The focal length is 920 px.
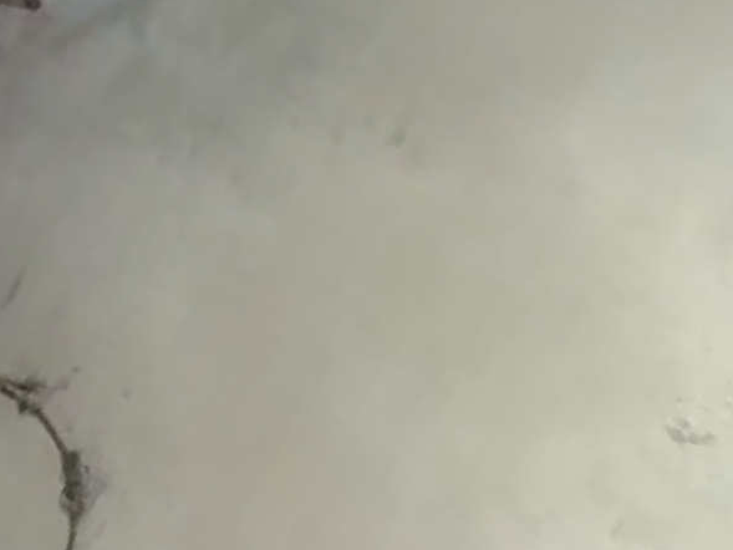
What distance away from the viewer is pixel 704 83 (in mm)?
2167

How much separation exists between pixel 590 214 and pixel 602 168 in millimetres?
125

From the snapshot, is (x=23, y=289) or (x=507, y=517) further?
(x=23, y=289)

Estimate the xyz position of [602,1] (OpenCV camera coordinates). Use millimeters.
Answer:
(519, -620, 2213)

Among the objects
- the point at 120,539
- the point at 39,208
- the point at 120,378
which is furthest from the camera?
the point at 39,208

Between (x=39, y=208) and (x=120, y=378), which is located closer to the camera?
(x=120, y=378)

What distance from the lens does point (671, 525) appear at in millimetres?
1670

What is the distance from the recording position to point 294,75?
2.397m

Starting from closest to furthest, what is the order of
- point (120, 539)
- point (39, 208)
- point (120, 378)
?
point (120, 539) → point (120, 378) → point (39, 208)

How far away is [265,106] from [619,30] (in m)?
0.851

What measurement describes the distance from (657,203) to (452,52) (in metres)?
0.553

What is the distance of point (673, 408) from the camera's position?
5.952 ft

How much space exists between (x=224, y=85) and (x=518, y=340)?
1069mm

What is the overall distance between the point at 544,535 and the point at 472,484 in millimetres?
150

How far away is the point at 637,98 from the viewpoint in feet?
7.121

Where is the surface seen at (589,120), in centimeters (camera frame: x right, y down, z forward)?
(48.0, -34.5, 216.3)

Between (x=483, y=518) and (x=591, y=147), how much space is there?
0.896 metres

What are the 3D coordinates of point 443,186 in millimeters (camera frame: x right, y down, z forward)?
(156, -195, 2081)

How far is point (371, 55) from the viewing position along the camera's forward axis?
207.2 cm

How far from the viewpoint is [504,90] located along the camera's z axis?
2.158 metres

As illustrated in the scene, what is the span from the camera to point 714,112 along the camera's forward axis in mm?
2150

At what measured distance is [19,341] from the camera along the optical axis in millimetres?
1834
